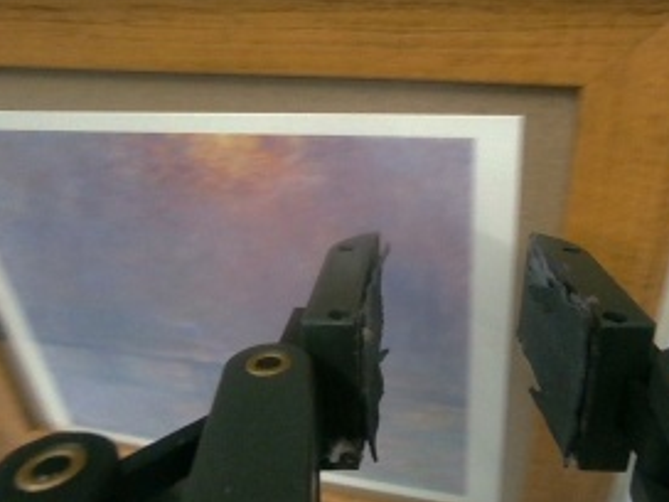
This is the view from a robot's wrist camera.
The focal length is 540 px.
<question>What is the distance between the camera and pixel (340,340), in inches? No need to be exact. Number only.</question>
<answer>3</answer>
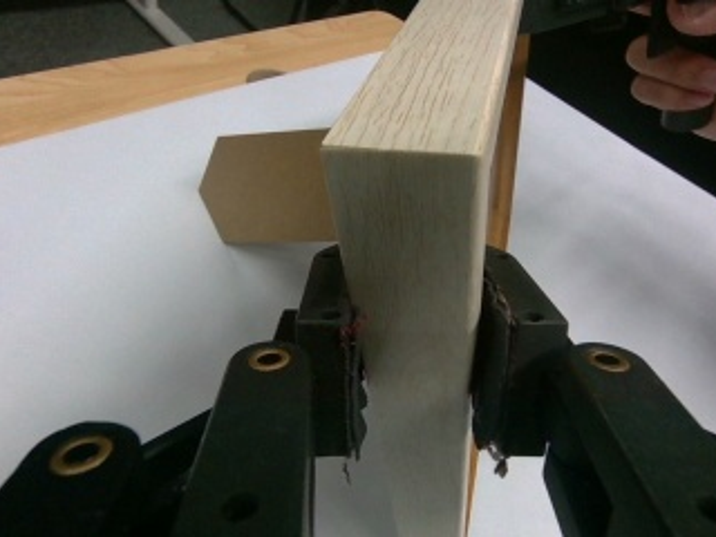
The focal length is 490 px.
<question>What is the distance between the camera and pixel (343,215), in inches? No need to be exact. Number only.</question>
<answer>3</answer>
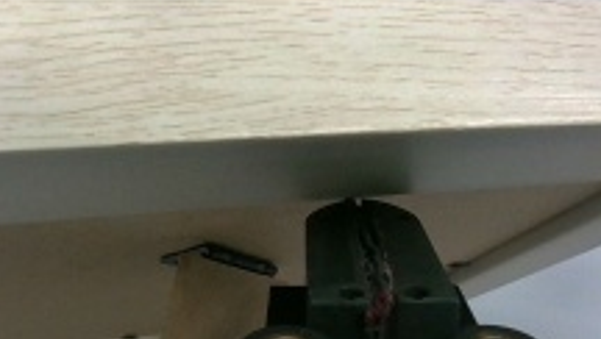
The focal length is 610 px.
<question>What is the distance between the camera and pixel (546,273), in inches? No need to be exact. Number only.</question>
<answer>12</answer>
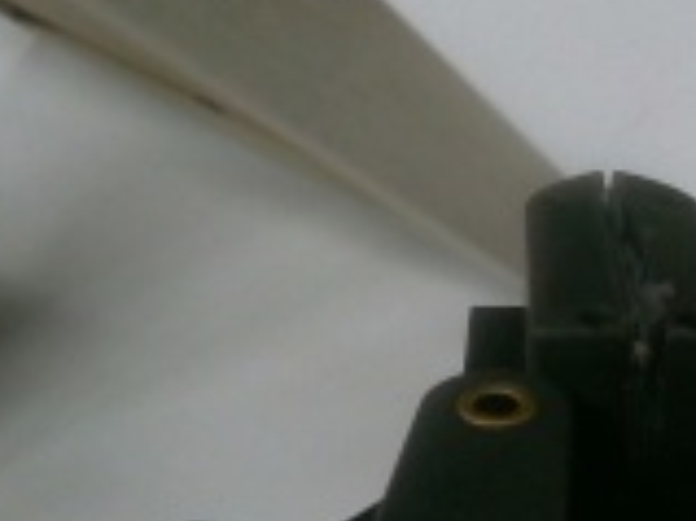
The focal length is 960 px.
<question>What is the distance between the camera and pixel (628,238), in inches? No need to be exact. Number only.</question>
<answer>4</answer>
